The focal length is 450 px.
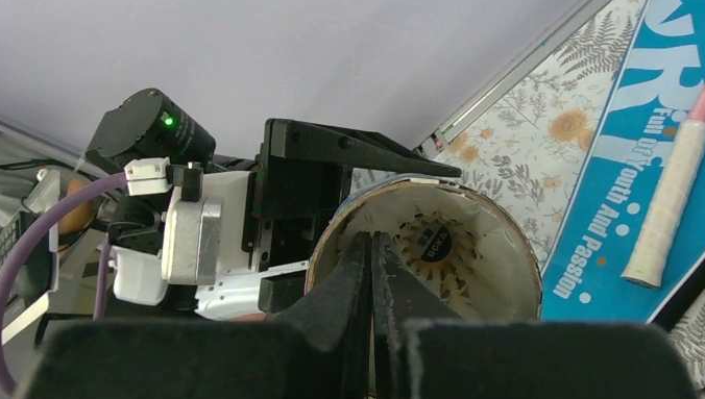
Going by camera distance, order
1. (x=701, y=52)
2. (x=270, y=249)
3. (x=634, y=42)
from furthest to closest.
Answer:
1. (x=634, y=42)
2. (x=701, y=52)
3. (x=270, y=249)

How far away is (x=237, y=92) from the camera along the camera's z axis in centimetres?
67.0

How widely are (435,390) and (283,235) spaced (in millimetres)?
275

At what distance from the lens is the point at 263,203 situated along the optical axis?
0.27m

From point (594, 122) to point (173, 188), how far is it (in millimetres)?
474

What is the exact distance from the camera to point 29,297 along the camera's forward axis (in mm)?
611

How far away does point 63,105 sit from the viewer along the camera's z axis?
633 millimetres

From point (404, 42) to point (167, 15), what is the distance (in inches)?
12.85

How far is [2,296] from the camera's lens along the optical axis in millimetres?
220

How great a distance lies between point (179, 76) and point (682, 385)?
2.255ft

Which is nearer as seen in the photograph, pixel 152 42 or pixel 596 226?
pixel 596 226

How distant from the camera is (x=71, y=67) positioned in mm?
600

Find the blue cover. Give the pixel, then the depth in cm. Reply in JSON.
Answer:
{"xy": [680, 55], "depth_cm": 45.5}

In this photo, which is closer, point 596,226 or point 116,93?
point 596,226

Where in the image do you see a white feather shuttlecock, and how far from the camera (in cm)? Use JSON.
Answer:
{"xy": [437, 243], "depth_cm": 17.7}

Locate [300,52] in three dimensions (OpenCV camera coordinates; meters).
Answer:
(-0.074, -0.213, 0.649)

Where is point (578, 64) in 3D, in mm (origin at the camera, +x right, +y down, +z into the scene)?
(294, -176, 563)

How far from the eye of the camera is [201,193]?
0.24m

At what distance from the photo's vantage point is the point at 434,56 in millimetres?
693
